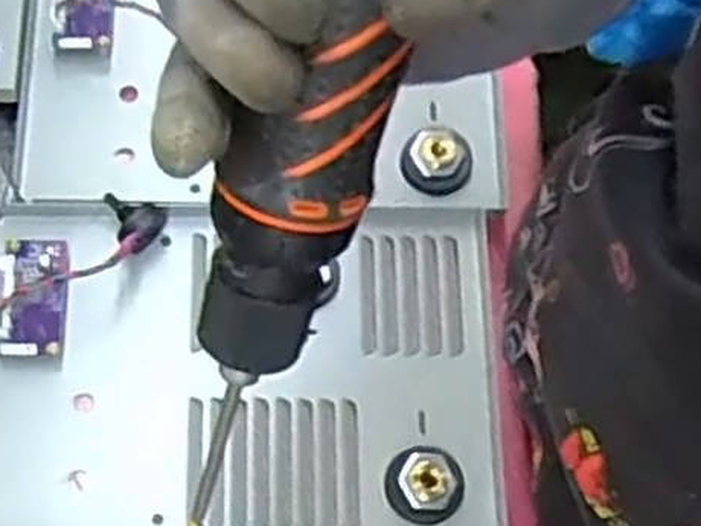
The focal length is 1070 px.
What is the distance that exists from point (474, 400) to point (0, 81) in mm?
306

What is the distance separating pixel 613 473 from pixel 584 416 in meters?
0.020

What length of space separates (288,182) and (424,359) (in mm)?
312

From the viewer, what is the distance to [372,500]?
0.524m

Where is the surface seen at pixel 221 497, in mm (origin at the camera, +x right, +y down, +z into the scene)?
(-64, 117, 520)

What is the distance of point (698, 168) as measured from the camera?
0.293m

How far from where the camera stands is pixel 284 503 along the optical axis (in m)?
0.519

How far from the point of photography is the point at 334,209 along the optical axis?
266 millimetres

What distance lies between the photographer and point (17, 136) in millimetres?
575

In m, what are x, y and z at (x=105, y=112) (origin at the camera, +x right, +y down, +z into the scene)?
(-0.137, -0.085, 0.594)

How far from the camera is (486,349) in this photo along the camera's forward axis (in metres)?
0.563

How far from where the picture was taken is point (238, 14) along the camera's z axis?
0.752 ft

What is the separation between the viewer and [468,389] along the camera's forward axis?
55.4 cm

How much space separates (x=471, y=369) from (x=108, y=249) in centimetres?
19.8

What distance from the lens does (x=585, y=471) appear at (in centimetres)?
36.7

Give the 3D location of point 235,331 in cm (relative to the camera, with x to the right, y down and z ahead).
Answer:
(-3.1, 1.9, 28.9)
